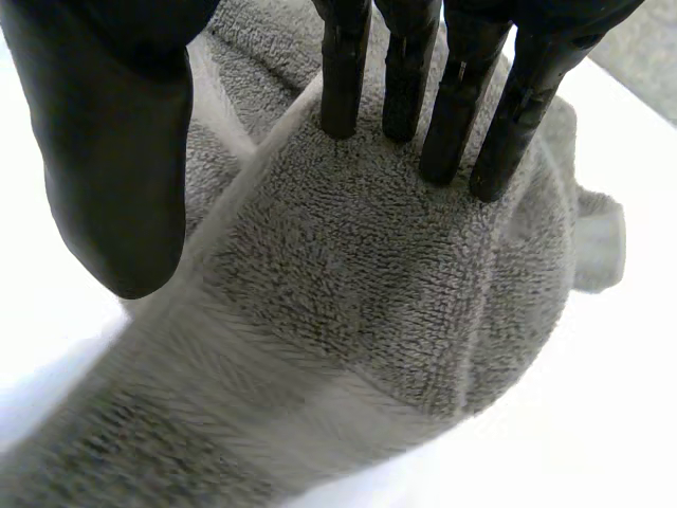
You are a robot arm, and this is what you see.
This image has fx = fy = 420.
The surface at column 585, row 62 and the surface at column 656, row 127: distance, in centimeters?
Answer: ~13.9 cm
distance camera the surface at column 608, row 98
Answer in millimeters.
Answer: ~570 mm
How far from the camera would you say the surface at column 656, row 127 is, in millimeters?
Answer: ~575 mm
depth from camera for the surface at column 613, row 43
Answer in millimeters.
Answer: ~619 mm
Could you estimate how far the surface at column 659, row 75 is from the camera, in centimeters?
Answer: ~59.7 cm
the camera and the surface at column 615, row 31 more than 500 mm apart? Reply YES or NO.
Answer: YES
